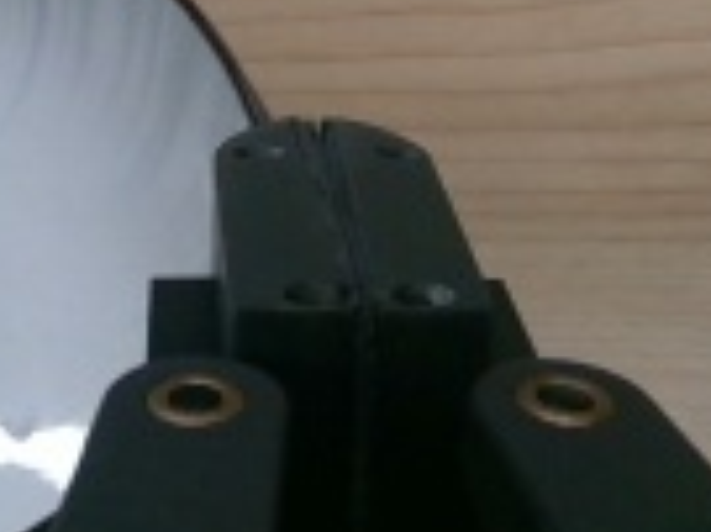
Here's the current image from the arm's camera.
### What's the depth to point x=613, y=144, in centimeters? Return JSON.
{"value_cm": 17.4}

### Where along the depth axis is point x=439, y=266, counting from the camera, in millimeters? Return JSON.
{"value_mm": 84}

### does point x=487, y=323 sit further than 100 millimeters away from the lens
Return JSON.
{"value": false}

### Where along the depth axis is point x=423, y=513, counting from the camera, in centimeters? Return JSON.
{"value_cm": 8.2}

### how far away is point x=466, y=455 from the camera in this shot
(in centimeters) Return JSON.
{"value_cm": 7.7}

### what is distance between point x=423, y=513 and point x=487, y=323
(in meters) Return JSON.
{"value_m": 0.014}

